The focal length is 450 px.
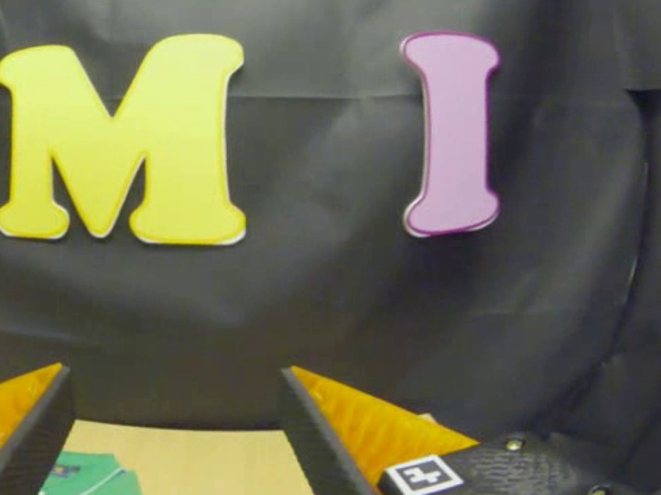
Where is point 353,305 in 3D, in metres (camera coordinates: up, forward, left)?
(-0.095, 0.629, -0.036)

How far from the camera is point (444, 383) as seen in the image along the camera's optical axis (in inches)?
28.23

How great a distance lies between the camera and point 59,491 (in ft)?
1.349

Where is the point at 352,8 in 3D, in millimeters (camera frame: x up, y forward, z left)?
(386, 558, -58)

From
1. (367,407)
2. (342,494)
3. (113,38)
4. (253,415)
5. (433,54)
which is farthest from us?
(253,415)

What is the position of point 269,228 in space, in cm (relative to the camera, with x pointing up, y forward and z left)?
(2.9, 57.9, 8.1)

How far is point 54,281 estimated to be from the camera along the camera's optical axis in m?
0.528

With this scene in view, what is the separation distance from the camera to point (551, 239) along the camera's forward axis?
672 millimetres

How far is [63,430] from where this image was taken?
0.118m

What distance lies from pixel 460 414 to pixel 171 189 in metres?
0.673

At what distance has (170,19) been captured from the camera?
50.6 centimetres

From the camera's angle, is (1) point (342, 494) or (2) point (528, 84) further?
(2) point (528, 84)

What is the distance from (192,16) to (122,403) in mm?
679

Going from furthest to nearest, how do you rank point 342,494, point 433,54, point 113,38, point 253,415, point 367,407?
point 253,415
point 433,54
point 113,38
point 367,407
point 342,494

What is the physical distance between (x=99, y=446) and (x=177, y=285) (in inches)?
12.72

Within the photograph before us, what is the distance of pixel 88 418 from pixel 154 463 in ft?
0.515

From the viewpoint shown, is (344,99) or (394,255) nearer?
(344,99)

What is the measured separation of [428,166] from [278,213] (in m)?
0.223

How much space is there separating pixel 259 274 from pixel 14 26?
0.574 metres

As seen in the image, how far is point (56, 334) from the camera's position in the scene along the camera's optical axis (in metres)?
0.543

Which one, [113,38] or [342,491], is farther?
[113,38]

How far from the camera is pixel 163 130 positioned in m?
0.527

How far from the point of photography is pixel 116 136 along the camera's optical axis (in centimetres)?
51.4
